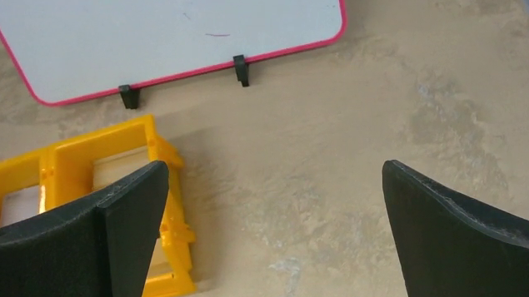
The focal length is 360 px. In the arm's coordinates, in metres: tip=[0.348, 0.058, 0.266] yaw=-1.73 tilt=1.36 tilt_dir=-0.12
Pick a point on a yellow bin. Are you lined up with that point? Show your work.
Yellow bin: at (72, 168)
Where the gripper would land if lowered vertically: (319, 252)
Offset right in the picture ≈ -0.258 m
Offset up in the picture ≈ 0.082 m
Picture right, in the arm's axes = (cos(yaw), sin(yaw)) = (cos(-1.73), sin(-1.73)) = (-0.159, -0.987)
Picture up, in the arm's axes = (-sin(yaw), cos(yaw)) = (0.987, -0.159)
Move = offset right × picture right + offset up × picture up = -0.258 × (-0.159, -0.987) + 0.082 × (0.987, -0.159) = (0.122, 0.242) m
Target = tip + move = (0.348, 0.058) + (0.122, 0.242) = (0.470, 0.300) m
Distance to move = √(0.122² + 0.242²) = 0.271 m
Lined up (within 0.02 m)? 0.271 ≥ 0.02, so no
